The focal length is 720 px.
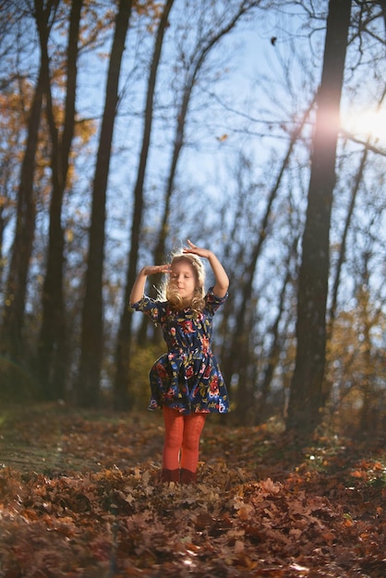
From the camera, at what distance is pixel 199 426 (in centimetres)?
576

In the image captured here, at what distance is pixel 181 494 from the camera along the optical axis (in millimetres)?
5164

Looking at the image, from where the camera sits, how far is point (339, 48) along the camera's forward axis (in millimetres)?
9812

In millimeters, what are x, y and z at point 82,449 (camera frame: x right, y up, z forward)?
(-1339, -1944, 8789)

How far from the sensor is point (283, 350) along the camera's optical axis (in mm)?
27594

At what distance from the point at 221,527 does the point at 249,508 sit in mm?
308

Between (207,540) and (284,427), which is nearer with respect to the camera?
(207,540)

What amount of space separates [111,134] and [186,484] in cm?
1097

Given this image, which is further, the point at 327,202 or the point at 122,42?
the point at 122,42

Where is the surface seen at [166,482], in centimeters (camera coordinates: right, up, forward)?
(-20, -146, 548)

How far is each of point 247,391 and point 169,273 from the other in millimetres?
10028

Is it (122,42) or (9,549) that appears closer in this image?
(9,549)

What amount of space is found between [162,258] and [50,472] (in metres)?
15.5

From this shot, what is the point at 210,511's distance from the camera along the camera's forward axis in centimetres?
498

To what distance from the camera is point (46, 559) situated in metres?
3.83

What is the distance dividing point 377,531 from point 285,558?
1101mm

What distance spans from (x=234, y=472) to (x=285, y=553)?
7.04 feet

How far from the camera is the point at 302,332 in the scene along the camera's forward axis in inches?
376

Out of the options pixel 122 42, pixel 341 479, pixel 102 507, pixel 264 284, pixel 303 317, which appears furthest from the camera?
pixel 264 284

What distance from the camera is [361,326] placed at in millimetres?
19641

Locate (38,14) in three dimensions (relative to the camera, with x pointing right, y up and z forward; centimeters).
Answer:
(-292, 518, 1366)

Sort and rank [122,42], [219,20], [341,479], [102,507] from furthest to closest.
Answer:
[219,20]
[122,42]
[341,479]
[102,507]

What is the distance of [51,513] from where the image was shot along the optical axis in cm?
488
